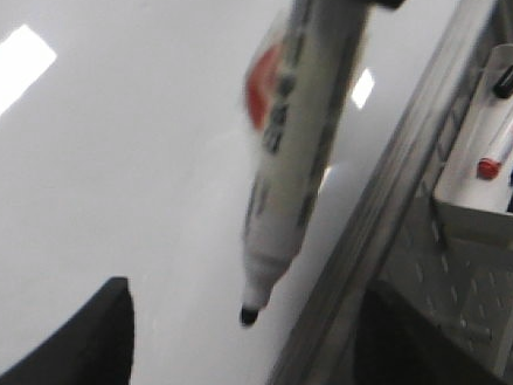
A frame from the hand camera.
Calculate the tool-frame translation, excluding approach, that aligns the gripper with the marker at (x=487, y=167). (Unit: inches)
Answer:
7.7in right, 3.8in down
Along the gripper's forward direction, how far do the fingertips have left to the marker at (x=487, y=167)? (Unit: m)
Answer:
0.326m
